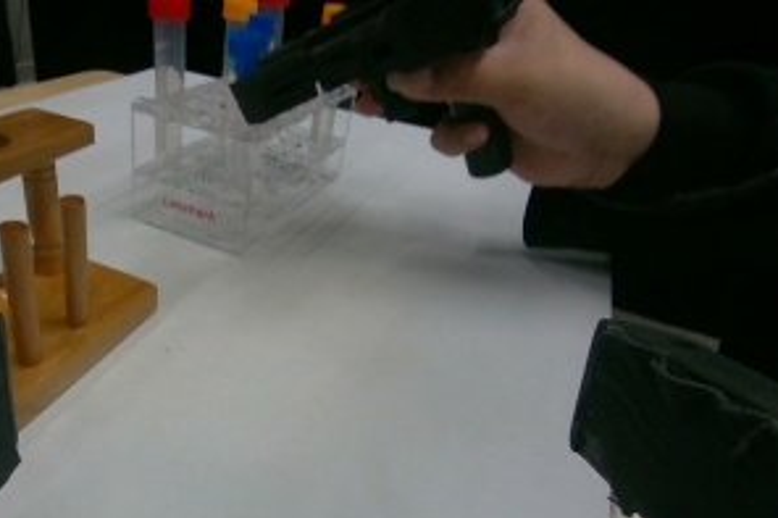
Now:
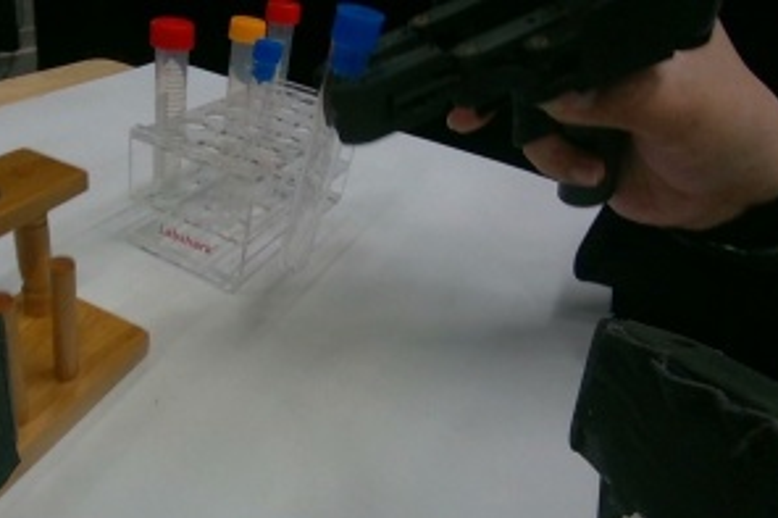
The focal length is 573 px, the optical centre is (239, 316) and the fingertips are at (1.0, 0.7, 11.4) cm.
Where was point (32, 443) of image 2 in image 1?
[47, 382]
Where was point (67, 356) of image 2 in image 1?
[78, 299]
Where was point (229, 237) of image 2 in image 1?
[232, 202]
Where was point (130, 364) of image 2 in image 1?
[141, 316]
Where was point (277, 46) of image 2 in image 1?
[270, 20]
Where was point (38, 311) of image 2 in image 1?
[48, 268]
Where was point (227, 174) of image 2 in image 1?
[228, 142]
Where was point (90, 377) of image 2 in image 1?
[102, 325]
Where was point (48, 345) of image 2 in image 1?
[60, 297]
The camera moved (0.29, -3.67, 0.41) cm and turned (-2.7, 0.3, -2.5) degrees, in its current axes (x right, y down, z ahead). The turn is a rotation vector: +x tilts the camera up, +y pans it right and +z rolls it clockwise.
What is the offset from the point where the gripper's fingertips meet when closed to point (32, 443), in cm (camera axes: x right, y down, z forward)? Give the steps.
In image 1: (47, 382)
Lens distortion: small
Corrected for the turn = (47, 382) rotated by (2.7, -0.3, 2.5) degrees = (42, 346)
Parallax in y = 346 - 443 = -97 px
Pixels from centre = 346 - 316 = 30 px
Depth = (focal length * move down - pixels from centre * move ahead) / parallax = (573 * (-3.67) - 30 * 0.41) / (-97) = (-2102.91 - 12.3) / (-97) = -2115.21 / (-97) = 21.8 cm
Right of the camera = (x - centre x) * depth / focal length = (32 - 239) * 21.8 / 573 = -7.9 cm
Down from the camera = (y - centre y) * depth / focal length = (443 - 316) * 21.8 / 573 = 4.8 cm
Offset = (right, down, depth) - fingertips = (-7.9, 4.8, 21.8) - (1.0, 0.7, 11.4) = (-8.9, 4.1, 10.4) cm
Between the fingers? no
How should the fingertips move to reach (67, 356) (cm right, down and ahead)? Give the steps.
In image 1: (78, 299)
Lens distortion: small
Corrected for the turn = (78, 299) rotated by (2.7, -0.3, 2.5) degrees = (76, 265)
Parallax in y = 265 - 356 = -91 px
Pixels from centre = 265 - 316 = -51 px
Depth = (focal length * move down - pixels from centre * move ahead) / parallax = (573 * (-3.67) - (-51) * 0.41) / (-91) = (-2102.91 - (-20.91)) / (-91) = -2082 / (-91) = 22.9 cm
Right of the camera = (x - centre x) * depth / focal length = (67 - 239) * 22.9 / 573 = -6.9 cm
Down from the camera = (y - centre y) * depth / focal length = (356 - 316) * 22.9 / 573 = 1.6 cm
Offset = (right, down, depth) - fingertips = (-6.9, 1.6, 22.9) - (1.0, 0.7, 11.4) = (-7.9, 0.9, 11.5) cm
Between the fingers? no
